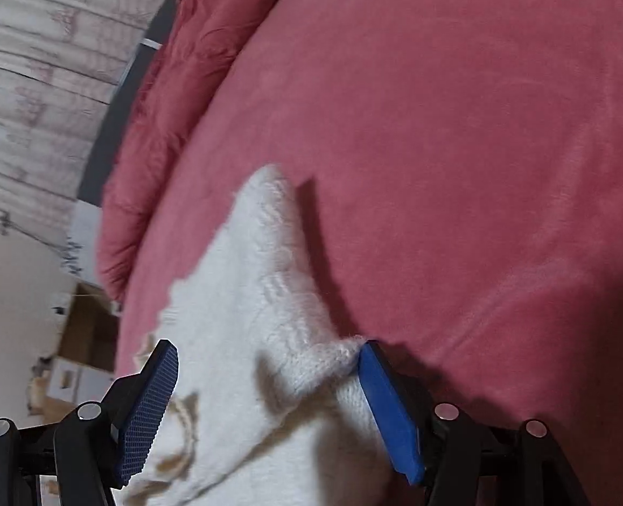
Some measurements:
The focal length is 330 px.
(1) Pixel (460, 211) and pixel (335, 37): which is further from the camera?
Solution: pixel (335, 37)
(2) Pixel (84, 42): less than 20 inches from camera?
Solution: no
(3) Which is farther away in this picture, pixel (335, 324) or pixel (123, 105)?
Solution: pixel (123, 105)
(4) quick q: pixel (35, 284) under 40 inches from the cam?
Solution: no
(5) From pixel (460, 211), how far is pixel (123, 105)?
Solution: approx. 68.4 inches
(6) Depth estimate for pixel (187, 1), please.
Solution: approx. 39.9 inches
